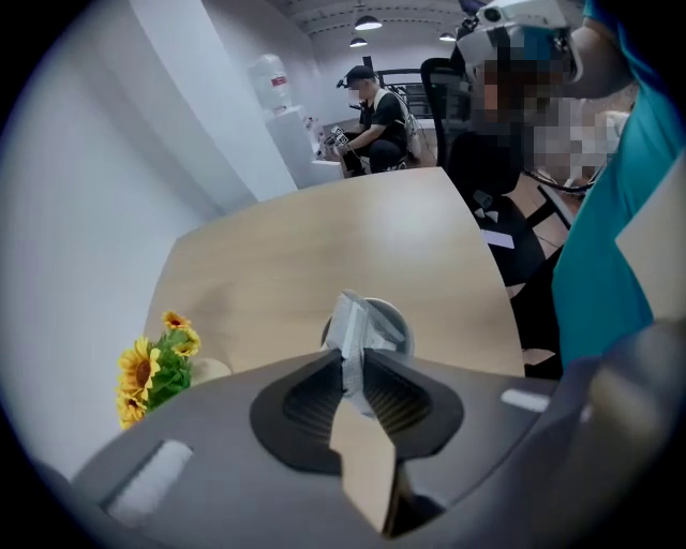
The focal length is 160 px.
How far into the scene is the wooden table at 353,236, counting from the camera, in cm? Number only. 27.1
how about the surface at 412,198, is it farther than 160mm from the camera Yes.
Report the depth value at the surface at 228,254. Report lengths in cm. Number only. 32.9
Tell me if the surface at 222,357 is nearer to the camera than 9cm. No.
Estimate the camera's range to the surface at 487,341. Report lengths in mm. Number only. 152
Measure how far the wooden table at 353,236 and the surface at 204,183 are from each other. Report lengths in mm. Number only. 894
